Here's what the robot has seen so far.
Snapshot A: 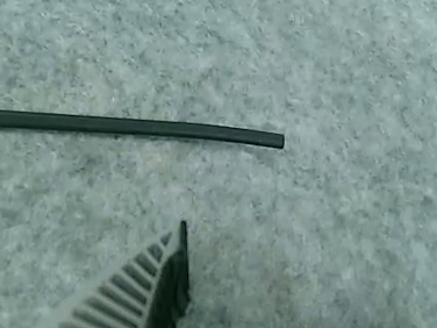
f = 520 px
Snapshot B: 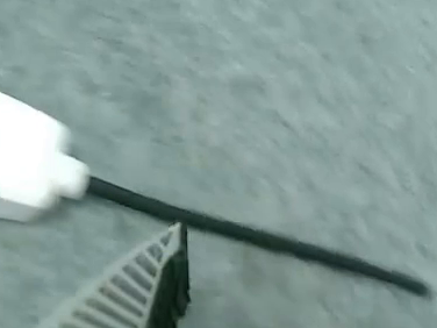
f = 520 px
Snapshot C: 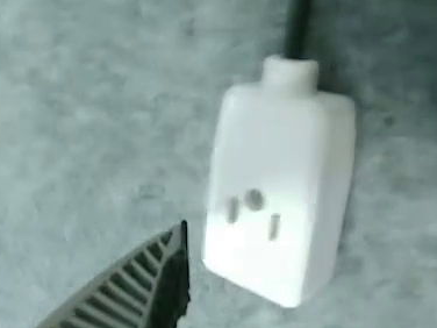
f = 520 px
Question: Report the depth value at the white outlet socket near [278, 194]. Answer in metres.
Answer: 0.128

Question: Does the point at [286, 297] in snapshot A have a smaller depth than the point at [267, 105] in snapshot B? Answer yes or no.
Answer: Yes.

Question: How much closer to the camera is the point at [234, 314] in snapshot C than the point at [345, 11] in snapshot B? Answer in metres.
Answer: 0.087

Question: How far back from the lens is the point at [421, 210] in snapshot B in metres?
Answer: 0.235

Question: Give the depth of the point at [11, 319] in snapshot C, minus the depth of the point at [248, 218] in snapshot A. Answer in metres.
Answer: 0.124

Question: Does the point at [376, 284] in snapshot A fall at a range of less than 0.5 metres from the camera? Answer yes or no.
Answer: Yes.

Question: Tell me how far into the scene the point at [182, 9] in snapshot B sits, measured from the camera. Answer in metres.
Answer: 0.212

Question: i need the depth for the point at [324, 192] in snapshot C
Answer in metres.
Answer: 0.124

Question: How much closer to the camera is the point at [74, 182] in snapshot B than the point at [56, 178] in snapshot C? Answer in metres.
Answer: 0.072

